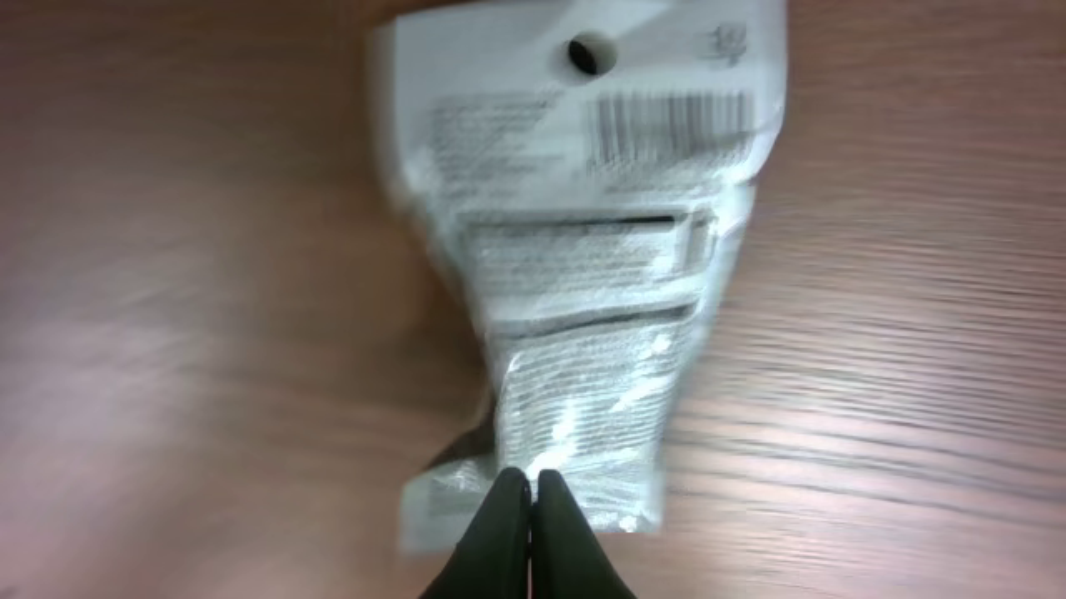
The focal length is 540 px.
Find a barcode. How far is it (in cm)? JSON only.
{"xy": [650, 130], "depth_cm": 11.6}
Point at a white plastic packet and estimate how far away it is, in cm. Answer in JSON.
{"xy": [578, 115], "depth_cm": 11.6}
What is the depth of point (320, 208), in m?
0.138
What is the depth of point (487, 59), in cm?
11.5
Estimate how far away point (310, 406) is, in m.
0.165
